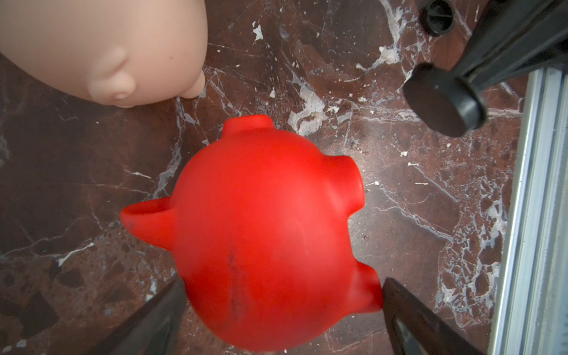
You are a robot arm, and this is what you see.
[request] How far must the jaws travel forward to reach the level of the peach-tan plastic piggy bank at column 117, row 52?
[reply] roughly 3.6 cm
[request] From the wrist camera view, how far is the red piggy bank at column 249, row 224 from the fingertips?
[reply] roughly 3.9 cm
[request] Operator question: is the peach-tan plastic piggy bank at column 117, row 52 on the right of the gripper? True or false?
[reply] false
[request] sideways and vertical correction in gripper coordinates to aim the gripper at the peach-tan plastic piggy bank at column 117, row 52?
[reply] left: 7.1 cm and up: 9.4 cm
